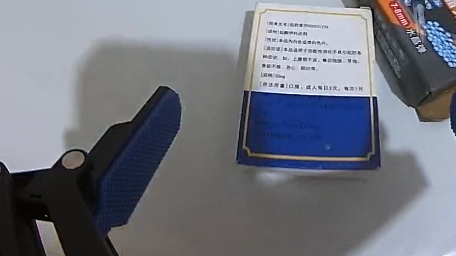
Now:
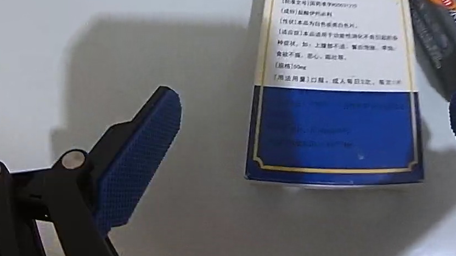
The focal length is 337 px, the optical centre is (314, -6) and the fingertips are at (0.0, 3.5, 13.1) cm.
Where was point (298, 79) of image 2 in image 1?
[278, 85]
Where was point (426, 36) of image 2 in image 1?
[388, 51]
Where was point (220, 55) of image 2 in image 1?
[216, 67]
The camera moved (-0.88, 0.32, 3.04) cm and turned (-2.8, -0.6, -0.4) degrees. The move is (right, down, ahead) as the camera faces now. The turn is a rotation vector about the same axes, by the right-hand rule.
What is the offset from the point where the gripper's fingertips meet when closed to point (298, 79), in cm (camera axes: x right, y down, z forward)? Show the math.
Same point in image 1: (278, 85)
Lens distortion: small
With the camera's turn undone = (278, 85) rotated by (2.8, 0.6, 0.4) degrees = (281, 67)
Shift in x = 281 - 298 = -17 px
Pixels from centre = 281 - 314 = -33 px
Depth = (focal length * move right - pixels from centre * move ahead) / shift = (337 * (-0.88) - (-33) * 3.04) / (-17) = (-296.56 - (-100.32)) / (-17) = -196.24 / (-17) = 11.5 cm
Right of the camera = (x - centre x) * depth / focal length = (298 - 314) * 11.5 / 337 = -0.5 cm
Down from the camera = (y - centre y) * depth / focal length = (79 - (-6)) * 11.5 / 337 = 2.9 cm
From the fingertips = (right, down, depth) - fingertips = (-0.5, 2.9, 11.5) - (0.0, 3.5, 13.1) = (-0.5, -0.6, -1.6) cm
Between the fingers? yes
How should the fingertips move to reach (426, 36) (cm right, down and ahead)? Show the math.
Same point in image 1: (388, 51)
Lens distortion: too large to triangulate
Estimated depth ~ 14.0 cm
Right of the camera ~ 4.9 cm
Down from the camera ~ 1.8 cm
From the fingertips = (right, down, depth) - fingertips = (4.9, 1.8, 14.0) - (0.0, 3.5, 13.1) = (4.9, -1.7, 0.9) cm
Between the fingers? maybe
